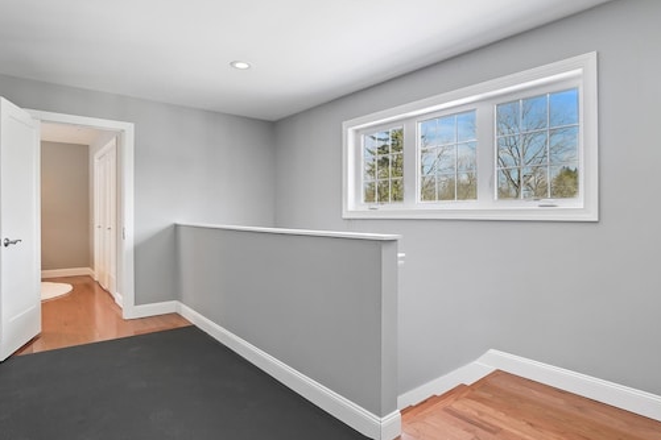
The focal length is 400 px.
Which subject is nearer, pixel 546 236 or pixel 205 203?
pixel 546 236

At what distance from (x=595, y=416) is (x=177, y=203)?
4310mm

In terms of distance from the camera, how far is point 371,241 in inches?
77.4

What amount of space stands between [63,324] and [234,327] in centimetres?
205

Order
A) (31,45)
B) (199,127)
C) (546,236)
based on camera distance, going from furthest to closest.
(199,127)
(31,45)
(546,236)

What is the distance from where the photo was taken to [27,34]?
2880 mm

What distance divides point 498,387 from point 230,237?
228cm

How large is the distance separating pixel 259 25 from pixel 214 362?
2431mm

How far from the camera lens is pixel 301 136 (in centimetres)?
491

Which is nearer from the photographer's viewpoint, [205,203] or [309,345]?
[309,345]

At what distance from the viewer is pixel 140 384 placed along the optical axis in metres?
2.70

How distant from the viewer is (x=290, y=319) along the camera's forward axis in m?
2.58

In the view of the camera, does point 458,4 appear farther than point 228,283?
No

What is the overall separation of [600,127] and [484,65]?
0.95 metres

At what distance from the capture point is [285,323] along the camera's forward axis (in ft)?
8.66

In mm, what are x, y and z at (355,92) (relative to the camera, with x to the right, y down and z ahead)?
(265, -1313, 4070)

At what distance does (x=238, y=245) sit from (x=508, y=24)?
2.51 metres

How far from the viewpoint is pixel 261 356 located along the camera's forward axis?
2888mm

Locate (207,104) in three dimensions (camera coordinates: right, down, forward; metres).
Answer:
(-1.40, -1.33, 4.65)

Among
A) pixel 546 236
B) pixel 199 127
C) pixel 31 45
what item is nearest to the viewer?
pixel 546 236

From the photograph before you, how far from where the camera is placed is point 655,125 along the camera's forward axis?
205 centimetres

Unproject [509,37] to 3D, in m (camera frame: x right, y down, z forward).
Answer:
(1.25, -1.27, 2.68)

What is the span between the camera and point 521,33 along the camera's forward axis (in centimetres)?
261
